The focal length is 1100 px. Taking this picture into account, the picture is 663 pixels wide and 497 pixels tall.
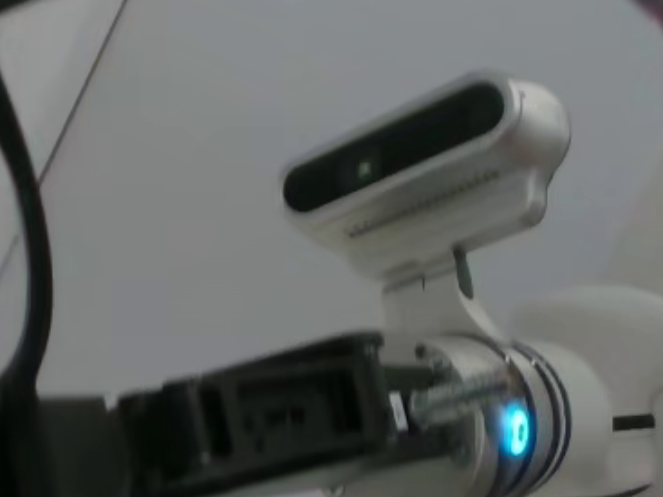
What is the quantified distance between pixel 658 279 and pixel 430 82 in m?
1.211

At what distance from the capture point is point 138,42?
2.634 feet

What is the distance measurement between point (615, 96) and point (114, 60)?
351 mm

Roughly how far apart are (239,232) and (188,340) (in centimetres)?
8.6

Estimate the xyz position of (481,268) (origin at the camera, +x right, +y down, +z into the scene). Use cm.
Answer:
(10.1, 1.4, 74.8)

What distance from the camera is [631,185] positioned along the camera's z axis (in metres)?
0.742

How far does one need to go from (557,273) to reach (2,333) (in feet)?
1.310

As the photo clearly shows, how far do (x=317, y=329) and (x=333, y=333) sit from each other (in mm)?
12

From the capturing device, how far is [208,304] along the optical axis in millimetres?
777

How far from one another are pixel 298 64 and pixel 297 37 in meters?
0.019

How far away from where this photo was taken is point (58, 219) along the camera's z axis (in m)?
0.802

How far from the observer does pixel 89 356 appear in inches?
31.02

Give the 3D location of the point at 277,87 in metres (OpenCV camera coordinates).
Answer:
(-0.038, -0.113, 0.782)

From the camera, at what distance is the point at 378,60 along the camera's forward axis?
772 millimetres

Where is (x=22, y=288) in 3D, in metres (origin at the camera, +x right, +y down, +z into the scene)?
(-0.228, 0.029, 0.803)

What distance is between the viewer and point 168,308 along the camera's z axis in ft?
2.564

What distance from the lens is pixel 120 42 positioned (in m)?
0.806

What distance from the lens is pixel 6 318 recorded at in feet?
2.628
